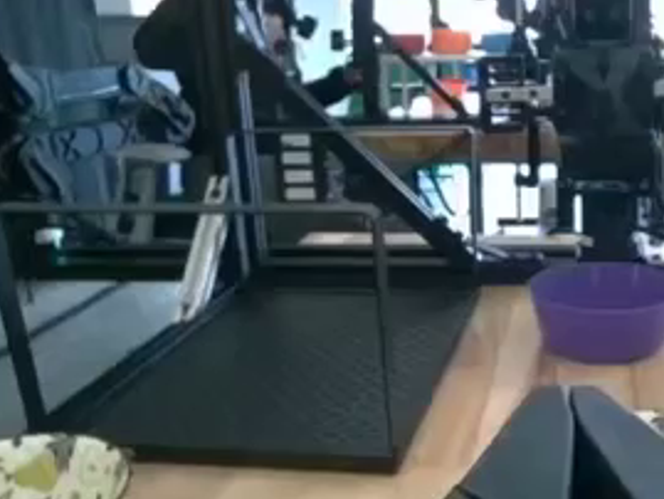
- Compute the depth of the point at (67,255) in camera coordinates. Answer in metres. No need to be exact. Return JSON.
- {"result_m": 0.93}
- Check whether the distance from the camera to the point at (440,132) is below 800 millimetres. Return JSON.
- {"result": false}
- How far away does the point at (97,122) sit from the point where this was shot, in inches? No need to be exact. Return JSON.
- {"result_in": 37}
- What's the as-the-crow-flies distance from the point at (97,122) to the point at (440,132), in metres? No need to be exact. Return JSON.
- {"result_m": 1.05}
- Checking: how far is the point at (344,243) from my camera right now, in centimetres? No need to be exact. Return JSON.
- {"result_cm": 90}
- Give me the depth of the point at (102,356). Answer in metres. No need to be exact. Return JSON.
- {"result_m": 3.13}
